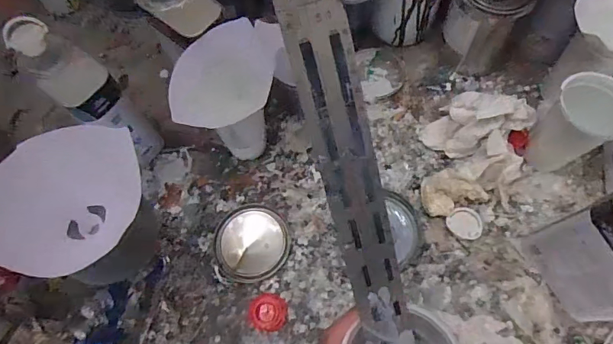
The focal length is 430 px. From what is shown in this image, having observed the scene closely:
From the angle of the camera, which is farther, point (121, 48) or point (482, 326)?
point (121, 48)

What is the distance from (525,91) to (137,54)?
63.0cm

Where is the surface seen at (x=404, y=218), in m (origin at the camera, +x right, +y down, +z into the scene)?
(0.123, 0.057, 0.539)

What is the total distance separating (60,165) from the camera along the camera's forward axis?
36.5cm

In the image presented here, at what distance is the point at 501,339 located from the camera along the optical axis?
0.521 metres

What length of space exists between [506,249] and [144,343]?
46.5 cm

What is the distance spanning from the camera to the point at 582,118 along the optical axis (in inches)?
18.65

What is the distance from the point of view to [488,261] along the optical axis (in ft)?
1.800

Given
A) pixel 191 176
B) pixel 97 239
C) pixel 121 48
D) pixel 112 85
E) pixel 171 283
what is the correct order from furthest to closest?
pixel 121 48
pixel 191 176
pixel 171 283
pixel 112 85
pixel 97 239

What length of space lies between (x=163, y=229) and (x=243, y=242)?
0.107 meters

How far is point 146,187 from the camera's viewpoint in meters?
0.606

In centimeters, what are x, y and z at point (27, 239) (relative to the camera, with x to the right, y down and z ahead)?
(-21.0, 5.0, 33.1)

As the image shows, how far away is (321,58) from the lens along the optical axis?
0.665 feet

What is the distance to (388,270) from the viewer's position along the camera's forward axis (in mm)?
270

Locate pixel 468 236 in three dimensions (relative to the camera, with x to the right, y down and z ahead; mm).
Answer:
(207, 82, 553)

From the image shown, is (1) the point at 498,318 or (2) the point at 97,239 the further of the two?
(1) the point at 498,318

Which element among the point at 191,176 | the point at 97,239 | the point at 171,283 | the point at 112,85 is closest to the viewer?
the point at 97,239

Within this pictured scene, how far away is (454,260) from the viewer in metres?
0.551

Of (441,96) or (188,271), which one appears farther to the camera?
(441,96)

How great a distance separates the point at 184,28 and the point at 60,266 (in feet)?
0.935

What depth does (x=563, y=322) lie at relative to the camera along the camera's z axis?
0.525m

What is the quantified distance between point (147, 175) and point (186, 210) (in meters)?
0.080

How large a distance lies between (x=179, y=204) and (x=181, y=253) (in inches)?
2.86
